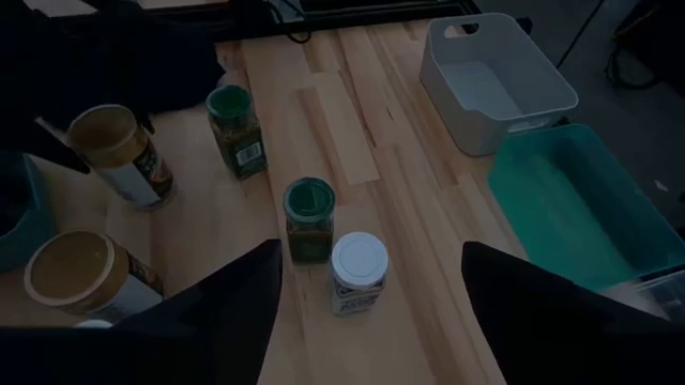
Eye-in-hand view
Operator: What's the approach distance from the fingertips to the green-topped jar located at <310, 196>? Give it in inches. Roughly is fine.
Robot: 7 in
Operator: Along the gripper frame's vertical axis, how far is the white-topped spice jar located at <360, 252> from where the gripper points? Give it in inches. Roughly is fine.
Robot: 3 in down
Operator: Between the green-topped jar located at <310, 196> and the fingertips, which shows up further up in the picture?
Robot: the green-topped jar located at <310, 196>
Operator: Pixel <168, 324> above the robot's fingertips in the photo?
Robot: no
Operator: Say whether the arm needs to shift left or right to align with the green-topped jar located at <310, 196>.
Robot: left
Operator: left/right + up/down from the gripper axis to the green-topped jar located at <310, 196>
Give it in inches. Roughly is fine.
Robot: 2 in left, then 2 in down
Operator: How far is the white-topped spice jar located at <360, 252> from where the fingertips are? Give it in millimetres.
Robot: 169 mm
